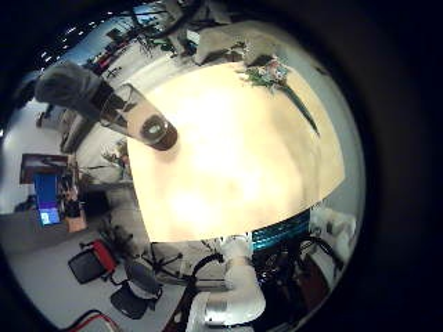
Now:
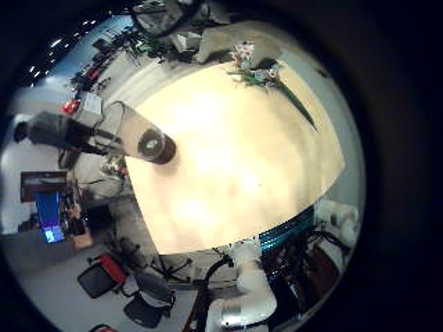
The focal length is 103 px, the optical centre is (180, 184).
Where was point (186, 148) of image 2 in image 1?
[187, 139]
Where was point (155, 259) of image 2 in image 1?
[147, 250]
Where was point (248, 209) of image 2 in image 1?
[243, 204]
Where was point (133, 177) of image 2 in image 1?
[133, 162]
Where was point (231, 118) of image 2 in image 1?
[236, 114]
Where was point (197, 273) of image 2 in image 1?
[186, 268]
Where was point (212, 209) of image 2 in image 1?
[207, 200]
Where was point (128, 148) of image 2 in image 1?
[130, 130]
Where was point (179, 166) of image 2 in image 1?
[179, 155]
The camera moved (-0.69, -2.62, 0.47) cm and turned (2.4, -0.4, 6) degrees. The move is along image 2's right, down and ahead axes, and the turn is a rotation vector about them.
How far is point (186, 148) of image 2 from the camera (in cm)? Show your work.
In image 1: (187, 139)
Lens distortion: small
Corrected for the turn = (187, 139) rotated by (-2.4, 0.4, -6) degrees = (183, 144)
Disparity in y = 144 - 148 = -4 px, too small to triangulate
Estimated depth ≈ 38.0 cm
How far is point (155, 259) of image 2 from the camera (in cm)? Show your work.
In image 1: (147, 250)
Lens distortion: too large to triangulate
Estimated depth ≈ 134.2 cm
